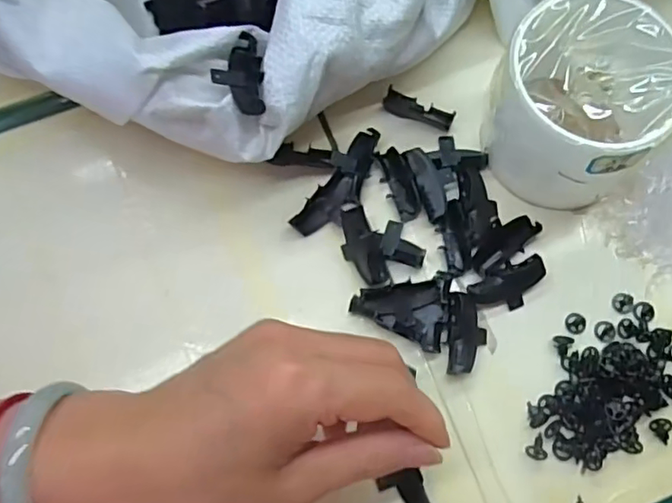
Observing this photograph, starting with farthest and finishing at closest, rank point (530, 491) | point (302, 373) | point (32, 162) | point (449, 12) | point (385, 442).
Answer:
point (32, 162) > point (449, 12) > point (530, 491) > point (385, 442) > point (302, 373)

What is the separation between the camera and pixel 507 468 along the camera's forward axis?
0.892ft

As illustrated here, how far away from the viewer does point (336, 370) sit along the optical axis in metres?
0.197

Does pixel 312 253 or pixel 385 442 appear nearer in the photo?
pixel 385 442

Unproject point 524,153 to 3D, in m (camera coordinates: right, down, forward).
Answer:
(0.101, -0.052, 0.295)

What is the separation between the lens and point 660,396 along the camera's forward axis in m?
0.274

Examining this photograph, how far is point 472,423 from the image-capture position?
0.279 metres

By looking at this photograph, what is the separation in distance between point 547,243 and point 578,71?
0.092 meters

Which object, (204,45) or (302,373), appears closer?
(302,373)

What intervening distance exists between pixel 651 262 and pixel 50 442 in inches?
11.49

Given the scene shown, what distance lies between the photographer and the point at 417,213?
0.312 metres

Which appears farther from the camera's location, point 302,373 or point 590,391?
point 590,391

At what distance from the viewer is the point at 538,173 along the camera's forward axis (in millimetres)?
297

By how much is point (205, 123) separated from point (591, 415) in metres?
0.237

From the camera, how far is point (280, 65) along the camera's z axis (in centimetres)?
26.7

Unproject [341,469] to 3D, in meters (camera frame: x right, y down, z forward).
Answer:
(0.002, 0.083, 0.214)

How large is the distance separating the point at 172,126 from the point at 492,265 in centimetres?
17.5

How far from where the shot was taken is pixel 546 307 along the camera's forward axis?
0.966 ft

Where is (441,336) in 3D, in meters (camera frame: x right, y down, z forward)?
(0.055, 0.044, 0.289)

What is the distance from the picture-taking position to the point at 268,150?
11.09 inches

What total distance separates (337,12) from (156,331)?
7.33 inches

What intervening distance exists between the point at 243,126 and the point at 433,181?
0.102 metres

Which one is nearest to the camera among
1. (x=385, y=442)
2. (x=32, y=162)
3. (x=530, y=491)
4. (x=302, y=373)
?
(x=302, y=373)
